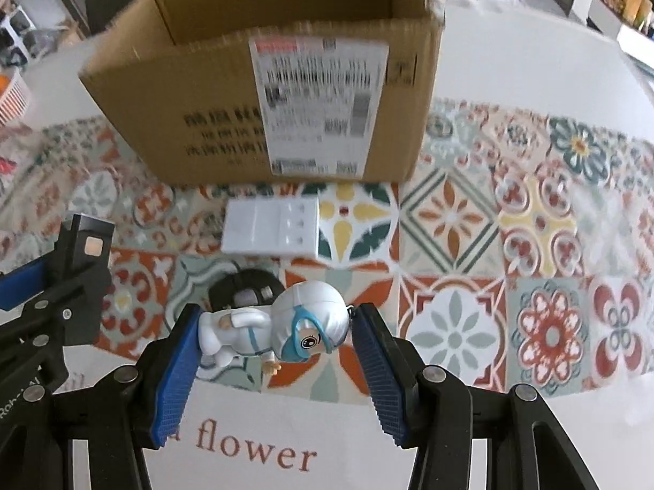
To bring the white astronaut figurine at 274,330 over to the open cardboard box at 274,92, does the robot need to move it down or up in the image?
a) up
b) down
a)
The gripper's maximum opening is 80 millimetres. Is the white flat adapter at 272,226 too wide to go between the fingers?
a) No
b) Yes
a)
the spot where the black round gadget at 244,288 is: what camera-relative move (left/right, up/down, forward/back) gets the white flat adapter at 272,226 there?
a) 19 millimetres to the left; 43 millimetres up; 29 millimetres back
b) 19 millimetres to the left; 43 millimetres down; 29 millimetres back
b)
